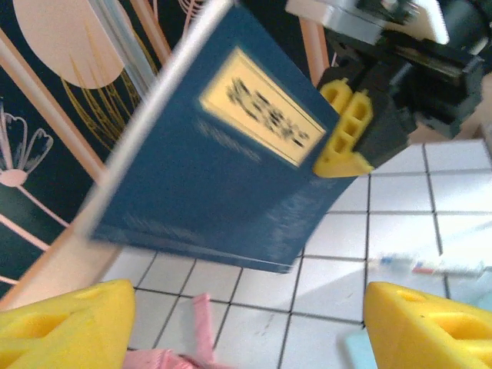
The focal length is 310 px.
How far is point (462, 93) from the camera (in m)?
0.174
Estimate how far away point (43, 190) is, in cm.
56.1
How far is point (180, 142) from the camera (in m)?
0.147
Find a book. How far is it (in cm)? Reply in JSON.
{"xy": [209, 180], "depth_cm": 16.9}
